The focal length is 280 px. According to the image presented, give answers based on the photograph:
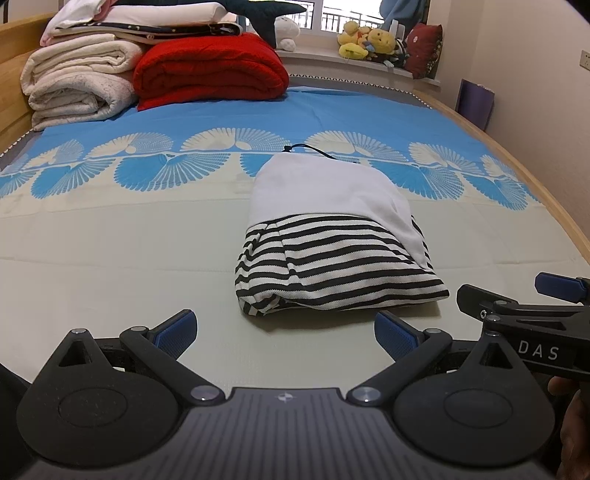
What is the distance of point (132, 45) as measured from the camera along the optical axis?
66.9cm

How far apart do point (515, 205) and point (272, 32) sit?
1.063 m

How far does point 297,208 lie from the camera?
1.051 ft

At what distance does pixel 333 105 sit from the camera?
2.928 feet

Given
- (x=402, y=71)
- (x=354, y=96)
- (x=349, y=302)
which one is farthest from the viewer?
(x=402, y=71)

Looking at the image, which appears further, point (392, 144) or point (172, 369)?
point (392, 144)

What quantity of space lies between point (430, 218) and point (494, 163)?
560 mm

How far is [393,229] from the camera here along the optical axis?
31.6cm

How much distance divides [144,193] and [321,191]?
330 millimetres

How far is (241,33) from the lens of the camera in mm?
789

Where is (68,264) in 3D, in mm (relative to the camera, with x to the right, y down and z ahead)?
(-345, 25, 317)

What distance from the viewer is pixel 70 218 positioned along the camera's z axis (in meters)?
0.389

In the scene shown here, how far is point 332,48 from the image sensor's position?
4.306 feet

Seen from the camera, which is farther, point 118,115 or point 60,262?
point 118,115

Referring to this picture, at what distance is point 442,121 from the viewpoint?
954mm

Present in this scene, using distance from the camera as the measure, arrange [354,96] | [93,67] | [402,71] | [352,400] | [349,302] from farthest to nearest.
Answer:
[402,71]
[354,96]
[93,67]
[349,302]
[352,400]

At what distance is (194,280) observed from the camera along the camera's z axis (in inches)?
12.77

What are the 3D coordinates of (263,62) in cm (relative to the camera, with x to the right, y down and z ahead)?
(-9.6, -63.8, 77.5)

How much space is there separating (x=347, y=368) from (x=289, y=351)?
64 millimetres

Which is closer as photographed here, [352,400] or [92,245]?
[352,400]

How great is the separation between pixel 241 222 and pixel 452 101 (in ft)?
5.032

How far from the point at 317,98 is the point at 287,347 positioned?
95.9cm

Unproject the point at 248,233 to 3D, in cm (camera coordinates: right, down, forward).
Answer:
(-5.1, -1.8, 32.4)
